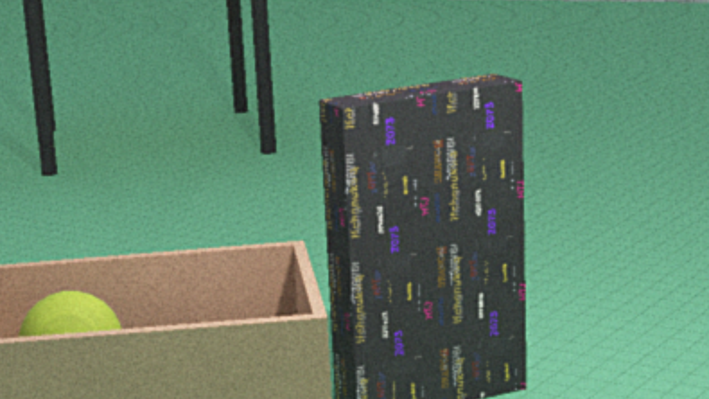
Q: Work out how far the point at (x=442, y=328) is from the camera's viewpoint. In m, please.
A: 1.45m
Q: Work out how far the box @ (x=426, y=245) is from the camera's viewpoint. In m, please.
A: 1.42m
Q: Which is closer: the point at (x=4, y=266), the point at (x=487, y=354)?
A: The point at (x=4, y=266)
